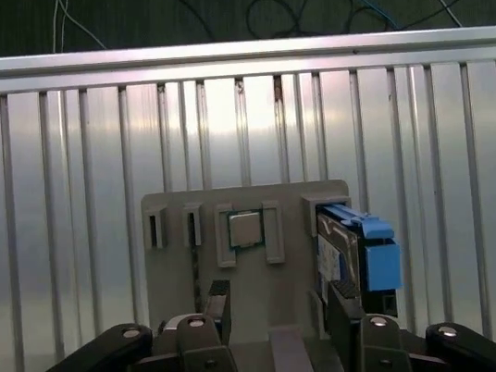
Please tell me whether the disk at pixel (355, 252) or the square chip at pixel (242, 228) is farther from the camera. square chip
Teleop here, how wide is the square chip at pixel (242, 228) so I can set the jaws, in millimetres? 31
